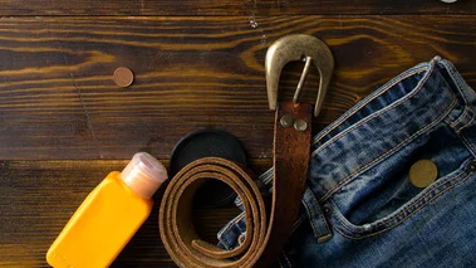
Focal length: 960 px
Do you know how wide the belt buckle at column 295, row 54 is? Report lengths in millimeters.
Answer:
55
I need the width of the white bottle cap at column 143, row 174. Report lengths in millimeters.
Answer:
29
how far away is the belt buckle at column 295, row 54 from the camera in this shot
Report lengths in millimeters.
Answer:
733
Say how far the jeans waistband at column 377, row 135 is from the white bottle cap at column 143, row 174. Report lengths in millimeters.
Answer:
178
